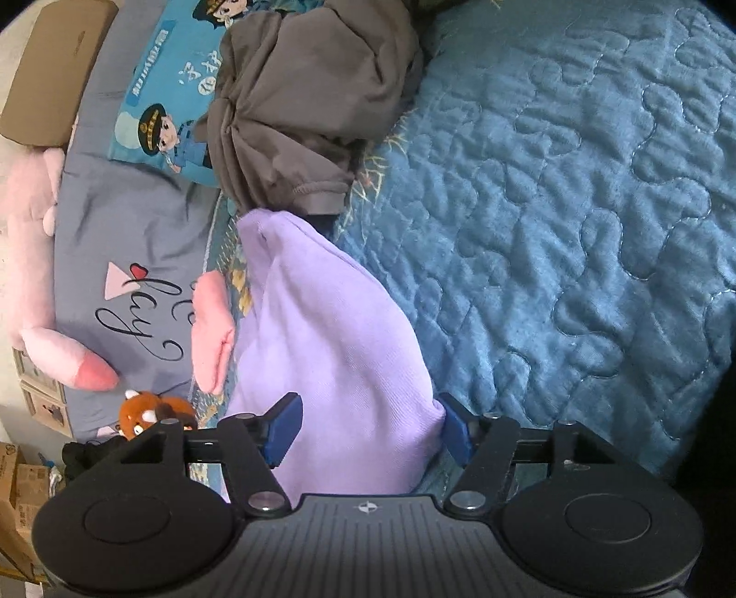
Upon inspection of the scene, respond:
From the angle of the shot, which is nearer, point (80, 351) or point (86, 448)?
point (80, 351)

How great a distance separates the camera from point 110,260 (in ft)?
2.061

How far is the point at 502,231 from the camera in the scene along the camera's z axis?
14.4 cm

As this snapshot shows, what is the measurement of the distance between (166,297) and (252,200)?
22.20 inches

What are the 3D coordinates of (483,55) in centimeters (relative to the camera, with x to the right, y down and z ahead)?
(7.0, -15.9, 15.2)

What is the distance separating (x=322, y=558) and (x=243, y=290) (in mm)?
434

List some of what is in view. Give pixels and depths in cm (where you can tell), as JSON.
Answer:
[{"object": "pink plush toy", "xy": [42, 276]}, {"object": "small brown plush", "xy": [152, 412], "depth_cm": 72.1}, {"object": "crumpled grey-brown garment", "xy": [299, 106], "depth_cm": 21.0}, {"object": "grey-lilac pillow", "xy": [124, 258], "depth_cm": 63.8}]

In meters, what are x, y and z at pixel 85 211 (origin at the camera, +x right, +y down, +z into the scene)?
(-0.635, -0.245, 0.547)

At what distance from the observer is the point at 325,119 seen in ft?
0.681

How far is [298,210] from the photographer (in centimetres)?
25.0

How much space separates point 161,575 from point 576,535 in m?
0.066

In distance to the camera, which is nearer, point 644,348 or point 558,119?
point 644,348

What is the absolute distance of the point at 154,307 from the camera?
71.8cm

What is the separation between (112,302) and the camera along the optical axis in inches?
26.84

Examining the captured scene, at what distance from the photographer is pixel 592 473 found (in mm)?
57

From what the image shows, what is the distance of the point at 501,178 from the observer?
0.476ft

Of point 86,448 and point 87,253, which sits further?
point 86,448

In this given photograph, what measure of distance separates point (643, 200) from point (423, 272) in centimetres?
11.9
